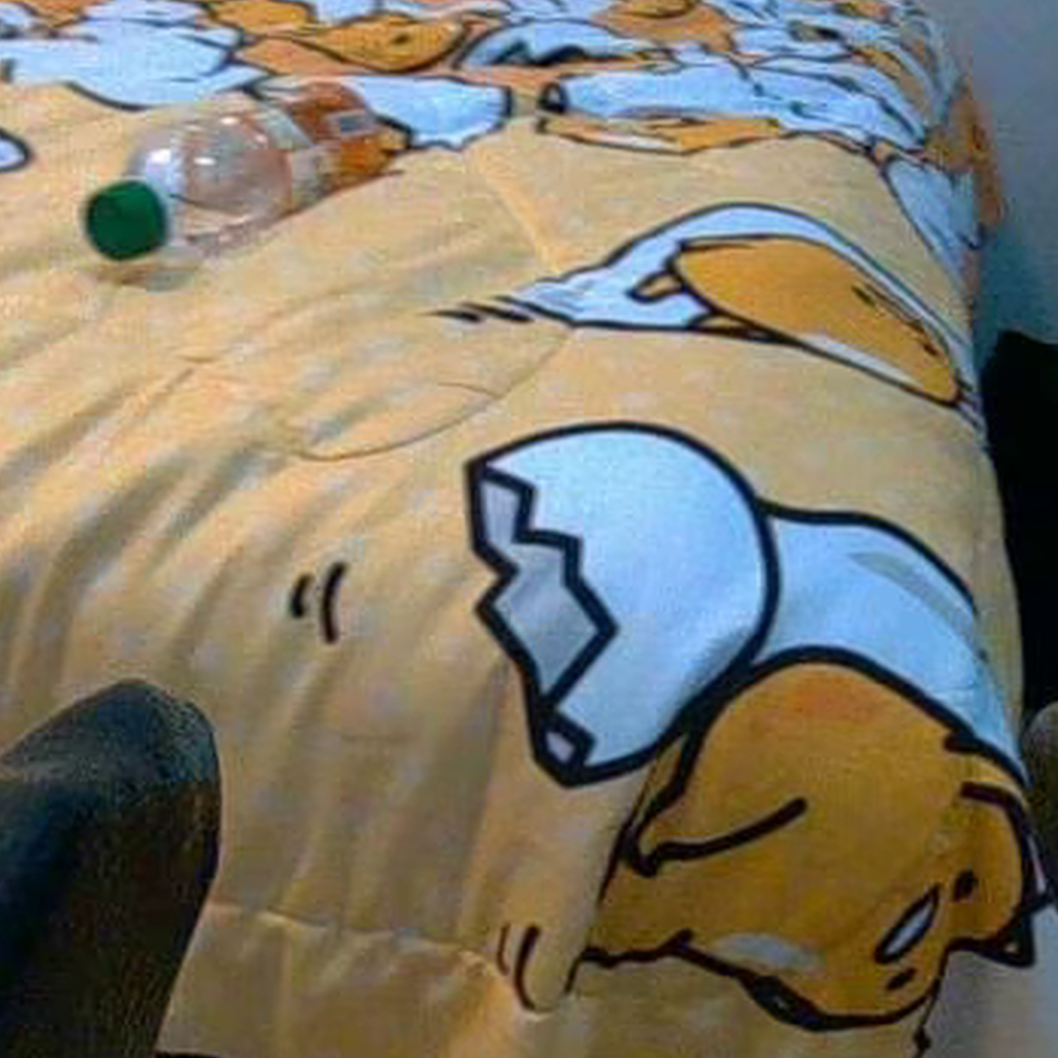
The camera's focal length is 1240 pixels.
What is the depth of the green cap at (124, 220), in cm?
46.5
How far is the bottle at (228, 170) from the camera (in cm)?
50.6
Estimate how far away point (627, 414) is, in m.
0.41
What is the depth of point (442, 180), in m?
0.58
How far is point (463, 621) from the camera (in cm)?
37.0
